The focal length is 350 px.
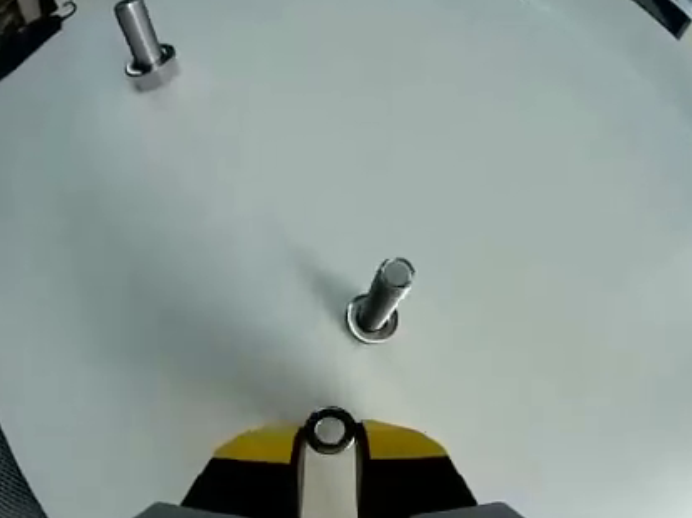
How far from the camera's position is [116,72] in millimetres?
204

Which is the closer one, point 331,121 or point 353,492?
point 353,492

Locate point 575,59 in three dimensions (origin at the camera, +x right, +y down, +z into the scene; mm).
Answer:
(224, -190, 245)

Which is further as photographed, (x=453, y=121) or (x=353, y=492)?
(x=453, y=121)

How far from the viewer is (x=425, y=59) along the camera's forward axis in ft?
0.698

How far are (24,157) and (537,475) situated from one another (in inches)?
14.55

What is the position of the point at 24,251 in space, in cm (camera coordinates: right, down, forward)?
(-18.8, -0.6, 14.4)

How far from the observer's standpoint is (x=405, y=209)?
0.164 meters

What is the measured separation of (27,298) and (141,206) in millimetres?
87

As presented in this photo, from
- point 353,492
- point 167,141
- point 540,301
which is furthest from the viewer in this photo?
point 167,141

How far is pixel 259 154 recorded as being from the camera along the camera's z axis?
17.2 cm

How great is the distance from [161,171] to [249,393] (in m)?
0.124

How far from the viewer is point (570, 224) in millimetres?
168

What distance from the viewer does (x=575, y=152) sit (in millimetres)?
191

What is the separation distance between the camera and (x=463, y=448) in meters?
0.124

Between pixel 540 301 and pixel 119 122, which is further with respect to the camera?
pixel 119 122

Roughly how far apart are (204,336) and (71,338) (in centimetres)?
7.4

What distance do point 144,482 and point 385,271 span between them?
0.131 metres

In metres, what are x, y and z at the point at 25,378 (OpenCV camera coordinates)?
(-0.163, 0.061, 0.117)

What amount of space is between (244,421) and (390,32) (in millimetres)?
265

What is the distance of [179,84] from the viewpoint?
0.195m

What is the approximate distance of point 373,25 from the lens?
22.8 cm

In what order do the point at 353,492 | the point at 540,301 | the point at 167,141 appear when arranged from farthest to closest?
the point at 167,141 > the point at 540,301 > the point at 353,492
